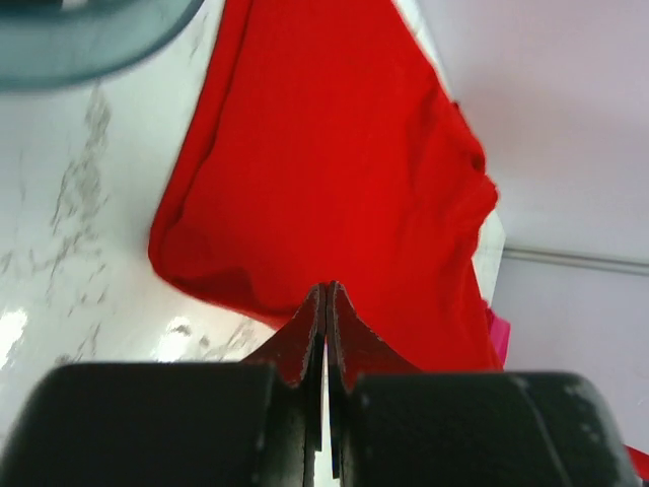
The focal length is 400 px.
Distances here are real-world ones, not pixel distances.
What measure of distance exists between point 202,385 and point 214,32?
0.808ft

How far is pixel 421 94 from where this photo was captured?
0.449 metres

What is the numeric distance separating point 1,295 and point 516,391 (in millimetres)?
200

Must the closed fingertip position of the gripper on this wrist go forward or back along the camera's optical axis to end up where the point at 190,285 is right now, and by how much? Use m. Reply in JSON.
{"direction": "forward", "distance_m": 0.082}

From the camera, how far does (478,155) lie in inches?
22.01

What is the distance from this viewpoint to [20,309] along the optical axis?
16.9 cm

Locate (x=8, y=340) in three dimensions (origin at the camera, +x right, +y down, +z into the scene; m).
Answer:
(-0.136, 0.040, 0.167)

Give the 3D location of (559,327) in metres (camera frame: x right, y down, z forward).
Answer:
(0.499, 0.179, 0.857)

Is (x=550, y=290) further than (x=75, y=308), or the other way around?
(x=550, y=290)

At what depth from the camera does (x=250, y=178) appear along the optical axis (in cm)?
26.6

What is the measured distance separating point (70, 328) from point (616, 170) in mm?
696

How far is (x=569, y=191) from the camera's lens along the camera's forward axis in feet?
2.204

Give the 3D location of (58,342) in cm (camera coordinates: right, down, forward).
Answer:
(-12.6, 4.5, 18.3)

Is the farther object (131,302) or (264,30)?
(264,30)

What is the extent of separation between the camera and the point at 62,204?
177 mm

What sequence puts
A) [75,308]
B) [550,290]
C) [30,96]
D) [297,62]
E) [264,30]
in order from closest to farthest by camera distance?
1. [30,96]
2. [75,308]
3. [264,30]
4. [297,62]
5. [550,290]

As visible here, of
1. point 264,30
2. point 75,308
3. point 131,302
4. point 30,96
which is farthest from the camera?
point 264,30

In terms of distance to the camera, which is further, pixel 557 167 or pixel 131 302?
pixel 557 167

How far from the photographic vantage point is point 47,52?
100 mm

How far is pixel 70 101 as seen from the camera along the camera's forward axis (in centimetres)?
17.5

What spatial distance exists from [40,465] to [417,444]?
28 mm

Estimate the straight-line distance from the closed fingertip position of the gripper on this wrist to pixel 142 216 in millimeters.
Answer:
119

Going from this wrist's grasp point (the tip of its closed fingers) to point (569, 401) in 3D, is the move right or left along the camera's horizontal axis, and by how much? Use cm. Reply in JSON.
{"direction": "right", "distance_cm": 2.1}

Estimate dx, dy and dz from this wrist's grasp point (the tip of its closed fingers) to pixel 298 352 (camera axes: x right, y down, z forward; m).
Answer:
(-0.005, 0.004, -0.066)

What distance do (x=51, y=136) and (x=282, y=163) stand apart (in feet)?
0.487

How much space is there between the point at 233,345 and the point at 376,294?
0.190 meters

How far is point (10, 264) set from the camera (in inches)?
6.47
